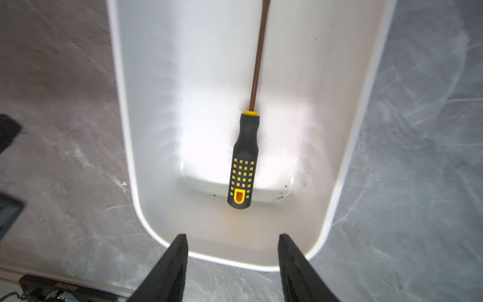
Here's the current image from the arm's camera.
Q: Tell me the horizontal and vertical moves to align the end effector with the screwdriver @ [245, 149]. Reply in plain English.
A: 0.011 metres to the right and 0.011 metres up, roughly.
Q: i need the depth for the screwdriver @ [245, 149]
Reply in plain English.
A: It's roughly 0.164 metres from the lens.
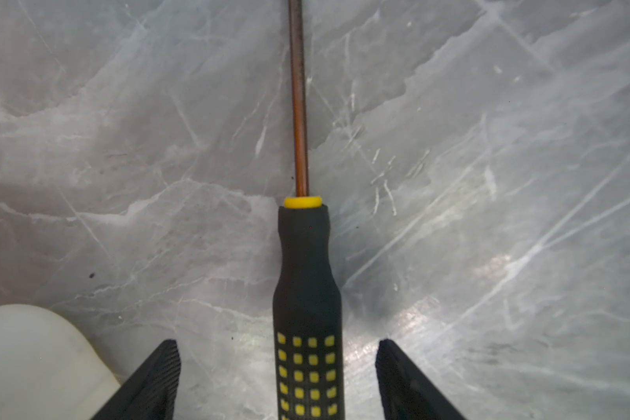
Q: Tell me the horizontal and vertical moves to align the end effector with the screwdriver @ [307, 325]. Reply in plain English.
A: 0.009 metres to the right and 0.014 metres up, roughly.
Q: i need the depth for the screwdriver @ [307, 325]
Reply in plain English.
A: It's roughly 0.088 metres from the lens.
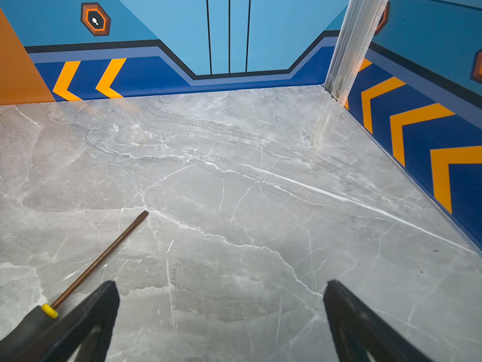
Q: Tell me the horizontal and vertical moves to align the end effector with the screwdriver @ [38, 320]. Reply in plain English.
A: 0.129 metres to the left and 0.062 metres down, roughly.
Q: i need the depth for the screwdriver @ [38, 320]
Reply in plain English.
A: It's roughly 0.142 metres from the lens.
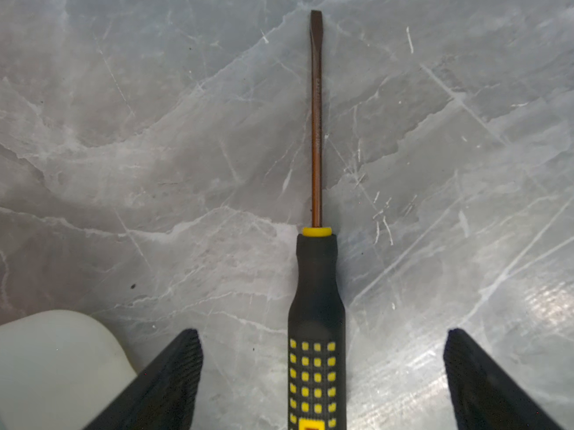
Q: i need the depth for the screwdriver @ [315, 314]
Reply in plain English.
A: It's roughly 0.124 metres from the lens.
